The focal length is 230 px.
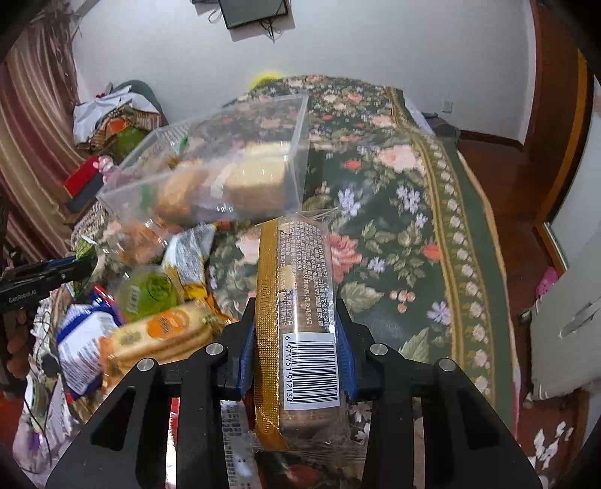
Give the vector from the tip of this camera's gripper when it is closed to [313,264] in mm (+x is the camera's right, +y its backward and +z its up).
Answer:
(8, 20, 30)

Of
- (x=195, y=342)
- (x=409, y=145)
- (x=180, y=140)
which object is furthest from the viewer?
(x=180, y=140)

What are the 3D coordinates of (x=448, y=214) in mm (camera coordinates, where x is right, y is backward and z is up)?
(147, -184, 33)

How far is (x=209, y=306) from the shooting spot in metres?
0.154

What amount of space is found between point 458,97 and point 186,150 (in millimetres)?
1849

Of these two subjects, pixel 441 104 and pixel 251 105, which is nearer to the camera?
pixel 251 105

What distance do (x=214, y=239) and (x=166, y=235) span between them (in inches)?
1.95

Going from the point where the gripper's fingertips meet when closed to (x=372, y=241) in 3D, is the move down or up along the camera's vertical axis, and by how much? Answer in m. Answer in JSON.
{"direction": "up", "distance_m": 0.043}

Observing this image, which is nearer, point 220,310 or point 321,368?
point 321,368

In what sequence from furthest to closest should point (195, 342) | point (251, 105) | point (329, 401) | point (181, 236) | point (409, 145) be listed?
point (251, 105) > point (409, 145) > point (181, 236) > point (195, 342) > point (329, 401)

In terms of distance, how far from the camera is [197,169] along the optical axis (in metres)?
0.177

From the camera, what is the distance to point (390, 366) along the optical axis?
0.066 metres

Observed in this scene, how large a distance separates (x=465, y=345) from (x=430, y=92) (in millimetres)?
1778

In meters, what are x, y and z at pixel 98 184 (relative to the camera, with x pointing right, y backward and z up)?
(-1.036, -0.875, 0.349)

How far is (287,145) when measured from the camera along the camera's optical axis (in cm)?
23.2

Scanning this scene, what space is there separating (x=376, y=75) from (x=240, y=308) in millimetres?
1651

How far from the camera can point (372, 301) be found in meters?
0.153

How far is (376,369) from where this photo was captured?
69mm

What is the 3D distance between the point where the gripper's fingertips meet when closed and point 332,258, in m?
0.069

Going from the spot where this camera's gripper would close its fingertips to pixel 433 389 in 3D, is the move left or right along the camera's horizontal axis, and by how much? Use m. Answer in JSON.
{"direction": "right", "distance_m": 0.046}

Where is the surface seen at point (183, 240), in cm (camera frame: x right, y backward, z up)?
(-9.6, -18.8, 0.8)

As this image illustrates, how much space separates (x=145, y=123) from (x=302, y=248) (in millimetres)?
1820

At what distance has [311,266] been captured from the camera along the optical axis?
0.108 metres

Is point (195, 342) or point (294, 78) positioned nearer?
point (195, 342)

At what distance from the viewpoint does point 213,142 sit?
312 mm

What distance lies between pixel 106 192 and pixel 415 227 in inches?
13.91

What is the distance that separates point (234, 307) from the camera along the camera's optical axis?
16.9 centimetres
